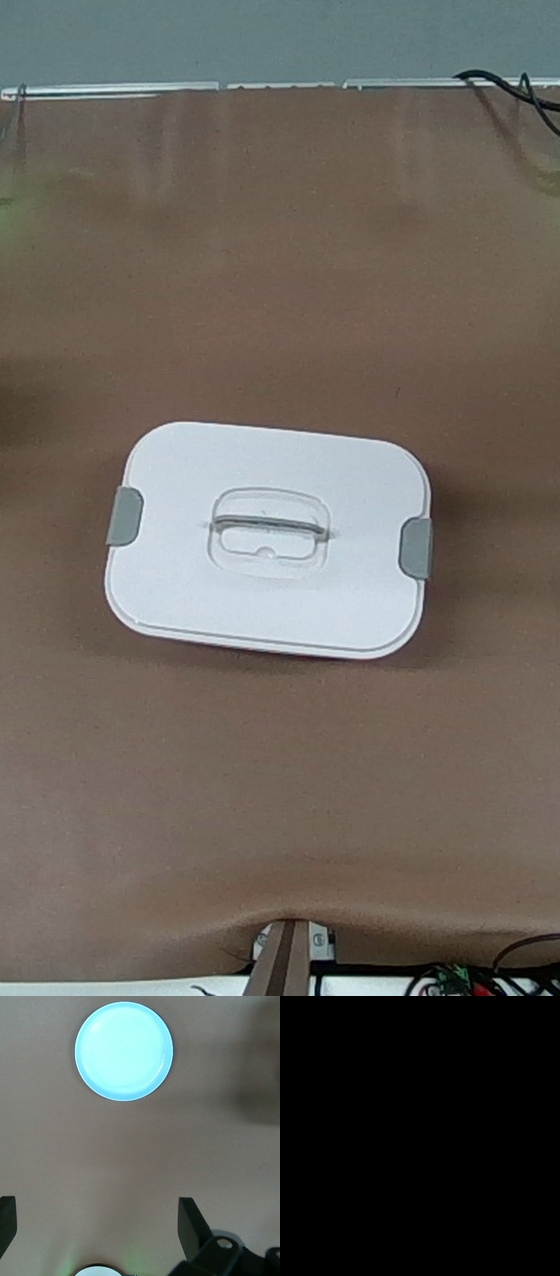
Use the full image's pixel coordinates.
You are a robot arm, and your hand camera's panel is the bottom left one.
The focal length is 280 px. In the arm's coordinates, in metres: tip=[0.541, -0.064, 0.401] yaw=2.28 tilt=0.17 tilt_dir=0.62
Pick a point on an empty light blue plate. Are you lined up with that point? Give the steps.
Empty light blue plate: pixel (125, 1051)
Where the gripper would land: (111, 1087)
Error right in the picture: about 0.028 m
Error up in the picture: about 0.071 m
Picture right, in the arm's axes = (cos(yaw), sin(yaw)) = (cos(2.28), sin(2.28)) = (-0.651, 0.759)
Picture up, in the arm's axes = (-sin(yaw), cos(yaw)) = (-0.759, -0.651)
Move = error right * picture right + error up * picture up = 0.028 * (-0.651, 0.759) + 0.071 * (-0.759, -0.651) = (-0.072, -0.025) m
Goal = tip + move = (0.541, -0.064) + (-0.072, -0.025) = (0.469, -0.089) m
Length of the move = sqrt((-0.072)^2 + (-0.025)^2) = 0.076 m
Lined up (within 0.02 m)? 0.076 >= 0.02, so no
